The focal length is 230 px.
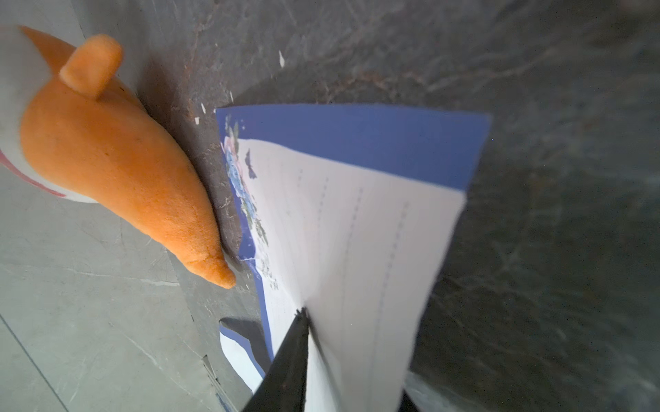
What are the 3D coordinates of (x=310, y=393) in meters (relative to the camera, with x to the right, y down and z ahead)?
(-0.009, 0.086, 0.108)

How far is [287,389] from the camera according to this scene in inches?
2.39

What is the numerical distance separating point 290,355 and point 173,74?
0.15m

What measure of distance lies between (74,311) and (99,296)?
2.9cm

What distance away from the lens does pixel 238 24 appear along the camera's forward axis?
8.3cm

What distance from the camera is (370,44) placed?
0.180ft

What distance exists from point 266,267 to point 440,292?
8.9 cm

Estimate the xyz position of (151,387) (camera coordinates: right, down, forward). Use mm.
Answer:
(-332, 334, 430)

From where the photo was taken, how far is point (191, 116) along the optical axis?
134 mm

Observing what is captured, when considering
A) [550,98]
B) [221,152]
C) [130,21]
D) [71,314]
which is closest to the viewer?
[550,98]

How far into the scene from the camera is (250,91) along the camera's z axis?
0.09 m

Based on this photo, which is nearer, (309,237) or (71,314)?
(309,237)

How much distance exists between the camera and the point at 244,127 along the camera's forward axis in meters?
0.10

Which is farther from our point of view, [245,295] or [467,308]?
[245,295]

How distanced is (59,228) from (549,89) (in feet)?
1.64

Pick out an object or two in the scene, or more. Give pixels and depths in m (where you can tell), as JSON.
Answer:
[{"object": "paper", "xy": [349, 232]}, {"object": "toy", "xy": [107, 160], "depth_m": 0.126}]

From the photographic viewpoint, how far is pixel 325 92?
0.213ft

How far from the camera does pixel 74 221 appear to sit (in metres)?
0.33
